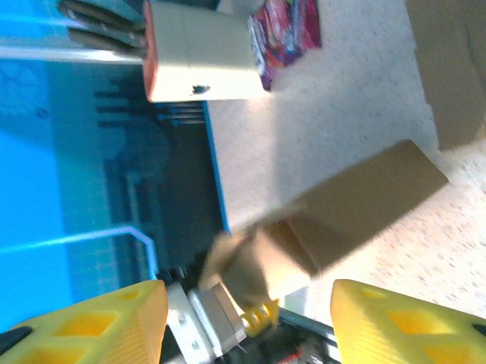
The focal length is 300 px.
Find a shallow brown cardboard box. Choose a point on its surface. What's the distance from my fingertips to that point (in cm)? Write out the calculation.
Where the fingertips would meet: at (248, 295), depth ~ 9.3 cm
Shallow brown cardboard box: at (269, 261), depth ~ 19.9 cm
Ahead = object depth - fingertip depth = 19.9 - 9.3 = 10.6 cm
Right of the fingertips ~ 1.5 cm
Down from the fingertips ~ 1.6 cm
Distance = sqrt(ahead**2 + right**2 + down**2) = sqrt(10.6**2 + 1.5**2 + 1.6**2) = 10.8 cm
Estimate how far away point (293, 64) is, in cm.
46.6
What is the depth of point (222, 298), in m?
0.208
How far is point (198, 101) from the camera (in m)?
0.926
